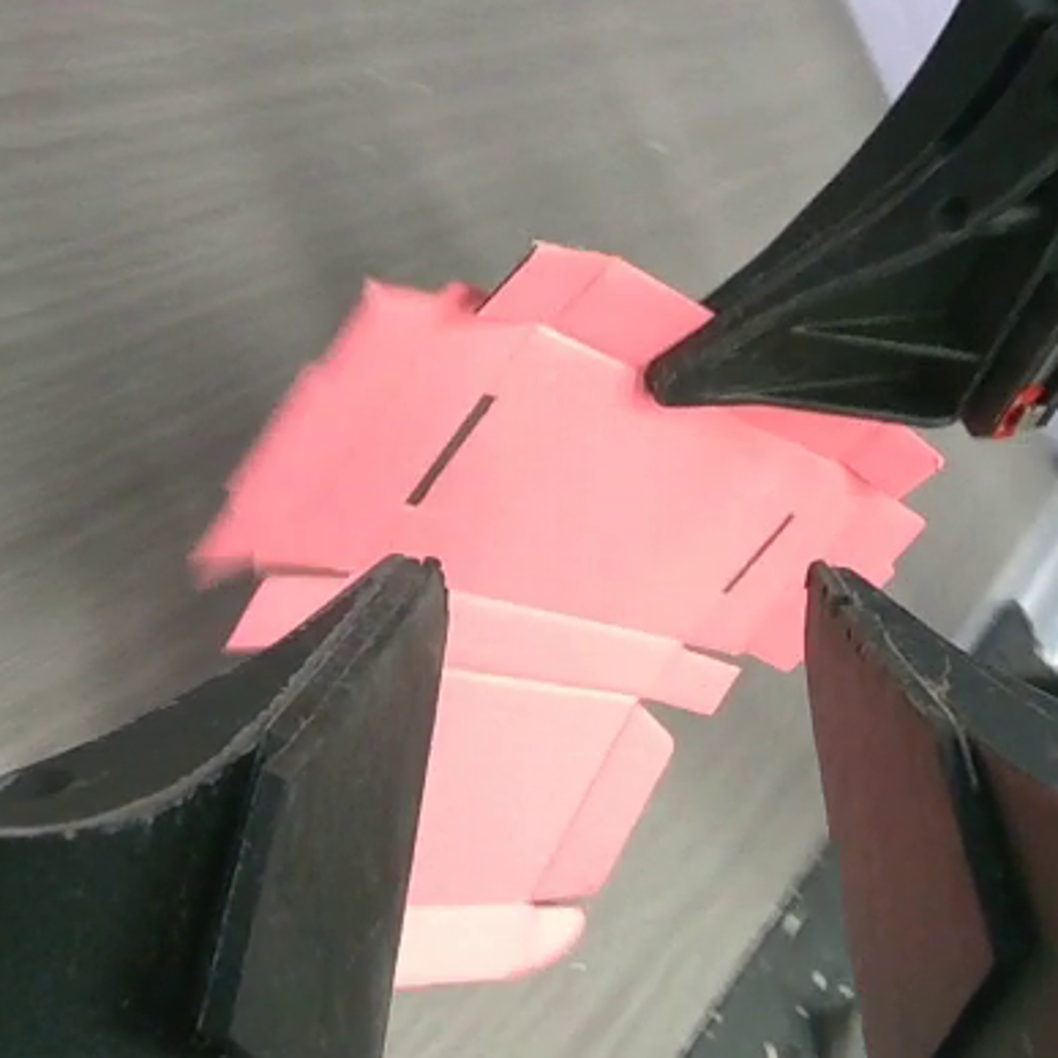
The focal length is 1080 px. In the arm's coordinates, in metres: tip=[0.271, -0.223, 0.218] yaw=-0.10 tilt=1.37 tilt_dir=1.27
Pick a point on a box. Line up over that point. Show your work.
Box: at (565, 489)
Going straight down, the gripper lands at: (100, 745)
Offset right in the image: about 0.061 m
Offset up in the image: about 0.056 m
Image right, in the arm's axes = (cos(yaw), sin(yaw)) = (cos(-0.10), sin(-0.10)) = (0.995, -0.100)
Image up, in the arm's axes = (-sin(yaw), cos(yaw)) = (0.100, 0.995)
Move = offset right * image right + offset up * image up = 0.061 * (0.995, -0.100) + 0.056 * (0.100, 0.995) = (0.066, 0.050) m
Goal = tip + move = (0.271, -0.223) + (0.066, 0.050) = (0.337, -0.173) m
Length of the move = sqrt(0.066^2 + 0.050^2) = 0.083 m
Already lined up (within 0.02 m)? 0.083 >= 0.02, so no
